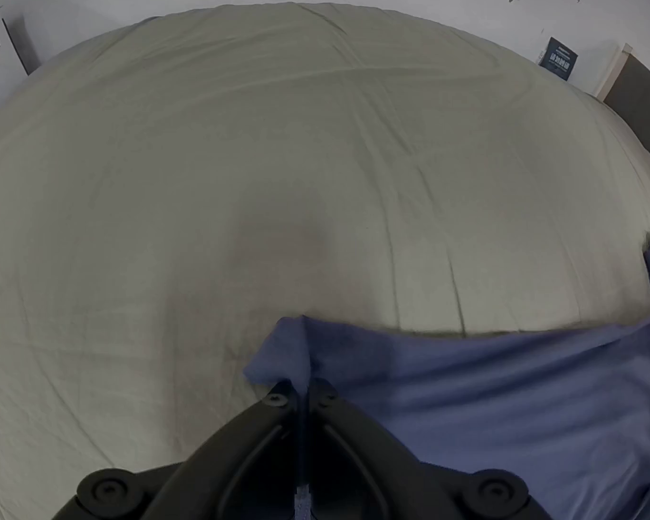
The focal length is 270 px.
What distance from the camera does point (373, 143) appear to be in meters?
0.17

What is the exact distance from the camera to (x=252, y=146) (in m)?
0.16

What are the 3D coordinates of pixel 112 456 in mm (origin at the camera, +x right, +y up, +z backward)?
(-96, -92, -76)

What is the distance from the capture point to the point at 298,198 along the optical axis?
146 mm

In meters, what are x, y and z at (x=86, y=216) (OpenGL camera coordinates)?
(-0.154, 0.030, -0.128)

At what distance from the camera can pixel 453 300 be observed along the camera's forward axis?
129 millimetres

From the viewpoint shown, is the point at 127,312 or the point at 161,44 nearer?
the point at 127,312

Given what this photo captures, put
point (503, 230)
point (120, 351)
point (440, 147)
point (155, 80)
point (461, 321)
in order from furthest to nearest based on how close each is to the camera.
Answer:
1. point (155, 80)
2. point (440, 147)
3. point (503, 230)
4. point (461, 321)
5. point (120, 351)

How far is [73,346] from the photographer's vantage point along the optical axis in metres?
0.10

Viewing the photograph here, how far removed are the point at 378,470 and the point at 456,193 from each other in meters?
0.16

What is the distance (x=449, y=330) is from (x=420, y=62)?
0.32m

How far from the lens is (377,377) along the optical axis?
0.379 ft

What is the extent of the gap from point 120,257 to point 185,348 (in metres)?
0.07

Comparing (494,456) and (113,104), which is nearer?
(494,456)

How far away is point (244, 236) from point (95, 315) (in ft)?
0.30

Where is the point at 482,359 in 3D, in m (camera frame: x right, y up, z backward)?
(0.082, -0.050, -0.118)

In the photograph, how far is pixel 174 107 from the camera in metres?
0.18

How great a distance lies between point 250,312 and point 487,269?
130mm

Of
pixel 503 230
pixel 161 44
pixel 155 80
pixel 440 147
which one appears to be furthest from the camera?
pixel 161 44

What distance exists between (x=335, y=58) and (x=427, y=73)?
0.348 feet

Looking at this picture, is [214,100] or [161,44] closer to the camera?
[214,100]

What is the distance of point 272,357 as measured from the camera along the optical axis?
0.10 metres

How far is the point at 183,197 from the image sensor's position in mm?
139
